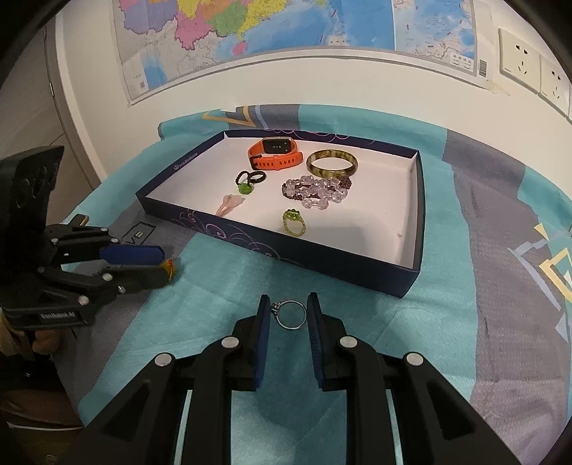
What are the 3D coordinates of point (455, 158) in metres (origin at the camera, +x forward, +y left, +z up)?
(0.253, -0.269, 0.142)

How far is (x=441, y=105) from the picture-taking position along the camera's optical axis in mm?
223

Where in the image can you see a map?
[286, 25]

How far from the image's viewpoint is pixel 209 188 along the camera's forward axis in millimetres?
248

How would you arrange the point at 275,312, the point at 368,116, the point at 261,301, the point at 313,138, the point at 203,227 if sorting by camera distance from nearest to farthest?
1. the point at 261,301
2. the point at 275,312
3. the point at 203,227
4. the point at 313,138
5. the point at 368,116

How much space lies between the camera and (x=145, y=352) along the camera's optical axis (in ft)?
0.408

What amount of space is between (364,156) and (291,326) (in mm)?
222

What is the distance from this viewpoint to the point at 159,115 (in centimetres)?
48.7

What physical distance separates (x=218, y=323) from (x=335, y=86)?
0.376m

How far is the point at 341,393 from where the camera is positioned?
101mm

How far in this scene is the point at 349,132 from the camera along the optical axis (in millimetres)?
318

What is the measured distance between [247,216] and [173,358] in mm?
157

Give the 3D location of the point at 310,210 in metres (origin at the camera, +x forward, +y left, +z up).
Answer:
(0.200, -0.021, 0.034)

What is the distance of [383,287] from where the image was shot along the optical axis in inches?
5.21

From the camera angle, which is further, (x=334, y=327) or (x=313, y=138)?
(x=313, y=138)

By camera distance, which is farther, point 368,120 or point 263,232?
point 368,120

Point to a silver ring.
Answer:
(291, 315)

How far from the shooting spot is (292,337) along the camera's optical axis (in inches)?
5.02

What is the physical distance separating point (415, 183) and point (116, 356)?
1.058 feet
